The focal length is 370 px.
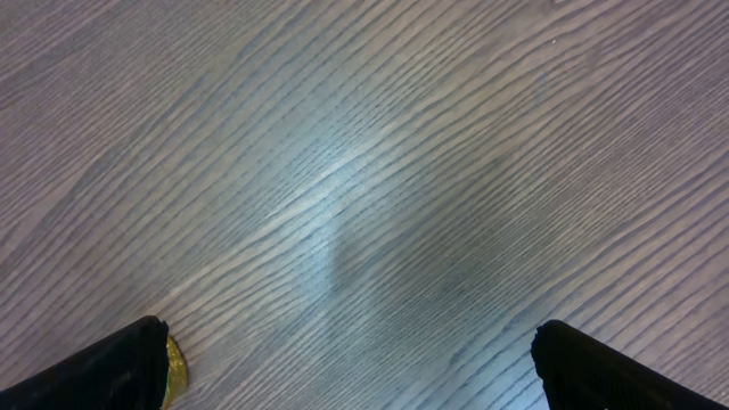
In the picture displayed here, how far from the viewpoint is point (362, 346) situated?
0.27m

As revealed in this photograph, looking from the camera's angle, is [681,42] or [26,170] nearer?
[681,42]

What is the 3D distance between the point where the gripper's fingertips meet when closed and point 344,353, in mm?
195

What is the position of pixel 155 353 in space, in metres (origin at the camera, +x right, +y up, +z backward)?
(-0.049, -0.035, -0.086)

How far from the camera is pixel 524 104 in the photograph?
269 mm

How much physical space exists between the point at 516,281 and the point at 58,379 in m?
0.27

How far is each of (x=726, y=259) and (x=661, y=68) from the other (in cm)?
14.3

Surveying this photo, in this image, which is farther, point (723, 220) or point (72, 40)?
point (72, 40)

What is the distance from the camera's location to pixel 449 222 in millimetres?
271

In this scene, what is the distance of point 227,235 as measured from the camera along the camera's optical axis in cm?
28.1

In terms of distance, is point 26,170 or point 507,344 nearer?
point 507,344

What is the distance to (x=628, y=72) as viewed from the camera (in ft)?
0.87

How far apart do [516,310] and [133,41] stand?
1.173 ft

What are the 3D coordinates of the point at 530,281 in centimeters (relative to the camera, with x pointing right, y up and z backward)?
(12.2, -5.7, -26.7)

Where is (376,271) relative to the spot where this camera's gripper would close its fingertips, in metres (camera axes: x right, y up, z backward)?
(0.011, -0.015, -0.179)

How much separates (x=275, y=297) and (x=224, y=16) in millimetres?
220

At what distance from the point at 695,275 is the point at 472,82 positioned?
21.0 centimetres

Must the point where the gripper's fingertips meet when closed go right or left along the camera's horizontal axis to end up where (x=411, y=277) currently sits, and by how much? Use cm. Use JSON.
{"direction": "right", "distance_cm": 3.7}

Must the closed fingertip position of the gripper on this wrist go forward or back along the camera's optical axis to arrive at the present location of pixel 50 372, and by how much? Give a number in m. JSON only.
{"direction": "back", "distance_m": 0.032}

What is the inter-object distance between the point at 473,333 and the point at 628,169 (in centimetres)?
16.3

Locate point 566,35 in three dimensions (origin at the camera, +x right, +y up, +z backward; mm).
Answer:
(151, 123, -269)

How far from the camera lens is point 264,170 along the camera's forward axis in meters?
0.28

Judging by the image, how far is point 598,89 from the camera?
0.27 meters

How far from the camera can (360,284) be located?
0.899 feet

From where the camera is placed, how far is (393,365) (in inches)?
10.68
